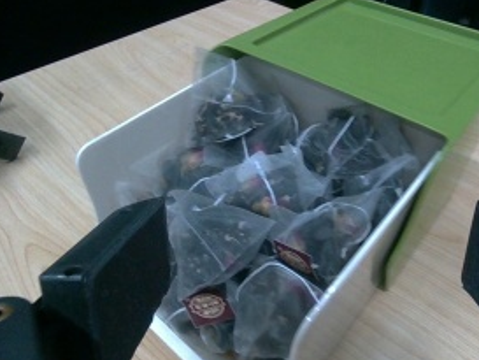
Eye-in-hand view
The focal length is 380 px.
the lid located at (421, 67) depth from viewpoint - 0.211 meters.
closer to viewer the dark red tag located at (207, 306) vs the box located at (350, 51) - The dark red tag.
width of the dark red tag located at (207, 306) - 0.017 meters.
